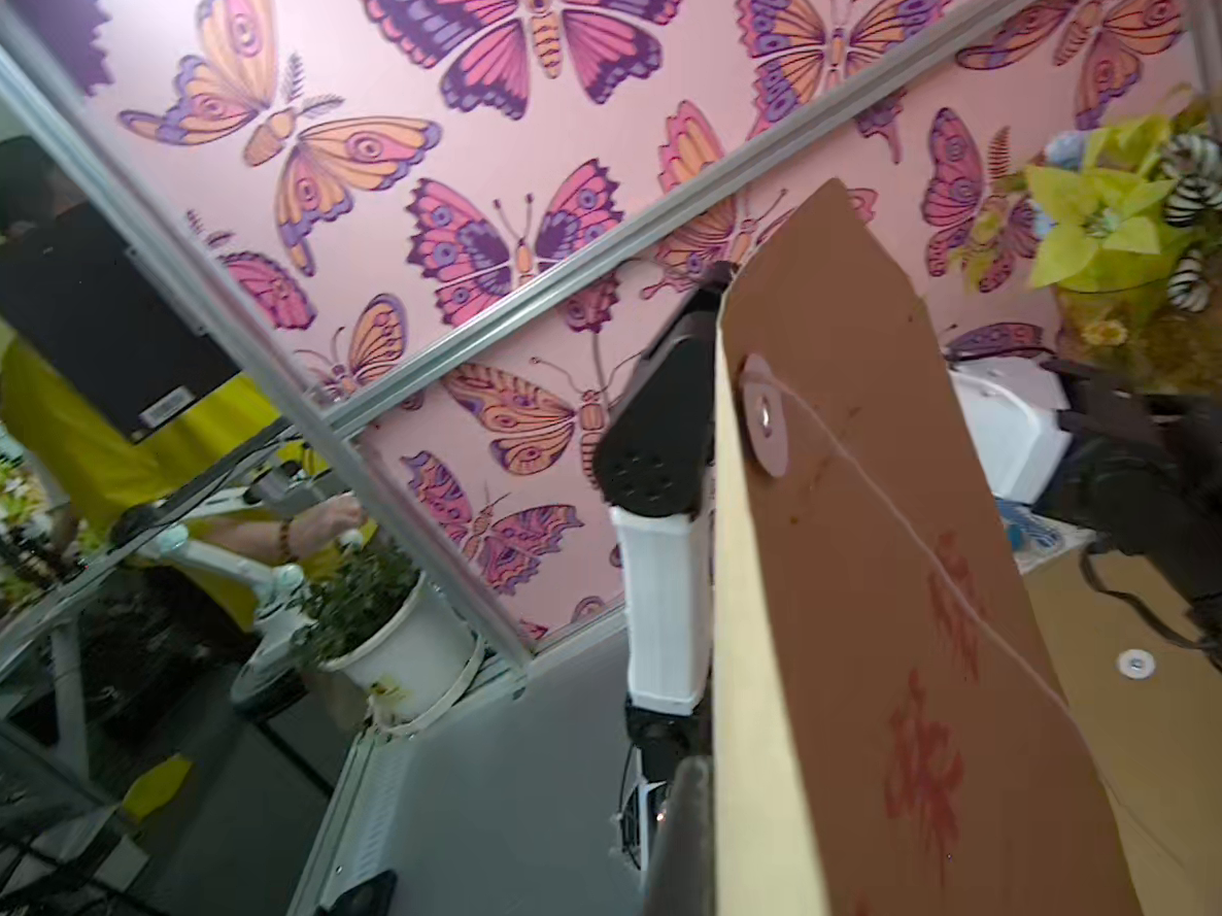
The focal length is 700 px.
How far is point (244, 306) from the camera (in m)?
0.73
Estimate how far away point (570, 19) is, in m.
0.67
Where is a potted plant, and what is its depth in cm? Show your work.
Location: (384, 634)
Edges: (326, 577), (443, 710)
Apparent span = √((443 − 326)² + (710 − 577)²) = 177 px
Real span ≈ 22.5 cm
Distance from the camera = focal length × real span ÷ apparent span = 700 × 22.5 ÷ 177 = 89.0 cm
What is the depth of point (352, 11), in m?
0.64
